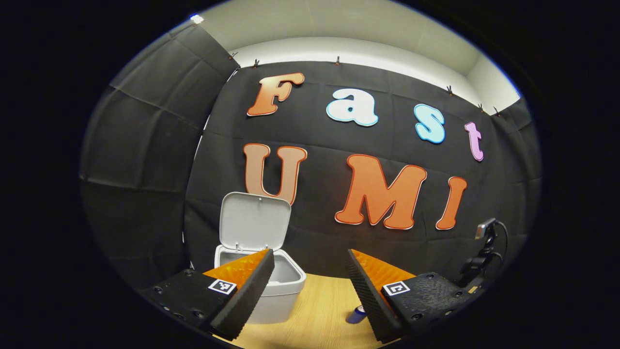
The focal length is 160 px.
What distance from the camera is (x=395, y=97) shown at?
606 millimetres

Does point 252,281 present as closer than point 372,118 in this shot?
Yes

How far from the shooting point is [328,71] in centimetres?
69.1

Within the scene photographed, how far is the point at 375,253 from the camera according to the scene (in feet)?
1.975

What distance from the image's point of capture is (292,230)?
0.681 meters

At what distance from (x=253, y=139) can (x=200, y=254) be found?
0.826m

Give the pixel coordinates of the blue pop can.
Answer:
(356, 315)

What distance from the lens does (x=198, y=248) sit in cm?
63.7

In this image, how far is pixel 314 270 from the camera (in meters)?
0.670

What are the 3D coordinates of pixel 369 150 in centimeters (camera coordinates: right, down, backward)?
(25.4, -13.1, -62.2)

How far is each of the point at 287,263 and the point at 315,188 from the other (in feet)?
1.193

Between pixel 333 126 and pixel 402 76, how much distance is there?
1.955ft

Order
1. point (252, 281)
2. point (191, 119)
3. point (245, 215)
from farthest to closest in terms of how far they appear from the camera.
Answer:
point (191, 119)
point (245, 215)
point (252, 281)

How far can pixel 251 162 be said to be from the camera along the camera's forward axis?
0.708 meters

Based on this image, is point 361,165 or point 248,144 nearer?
point 361,165

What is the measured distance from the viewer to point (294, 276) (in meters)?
0.352

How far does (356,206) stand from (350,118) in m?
0.447

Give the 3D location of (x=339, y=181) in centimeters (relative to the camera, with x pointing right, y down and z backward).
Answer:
(12.3, 2.2, -63.4)

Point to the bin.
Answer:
(283, 295)
